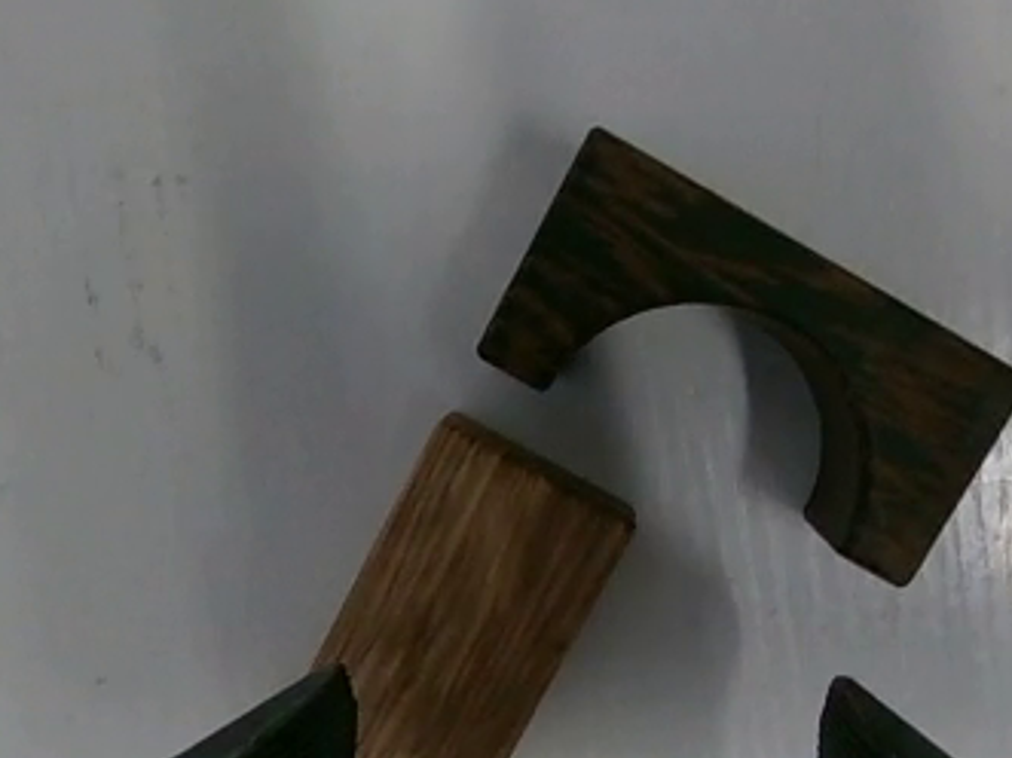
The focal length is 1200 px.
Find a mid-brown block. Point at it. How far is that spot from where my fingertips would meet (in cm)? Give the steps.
Where the fingertips would meet: at (580, 703), depth ≈ 14.9 cm
Mid-brown block: at (499, 545), depth ≈ 15.8 cm
Forward = object depth - fingertip depth = 15.8 - 14.9 = 0.9 cm
Right of the fingertips ≈ -1.1 cm
Down from the fingertips ≈ -2.0 cm
Straight-line distance = √(forward² + right² + down²) = √(0.9² + (-1.1)² + (-2.0)²) = 2.5 cm
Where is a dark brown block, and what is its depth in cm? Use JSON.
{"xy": [915, 401], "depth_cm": 14.1}
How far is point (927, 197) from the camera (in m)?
0.164
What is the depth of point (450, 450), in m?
0.156
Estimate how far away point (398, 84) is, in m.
0.159
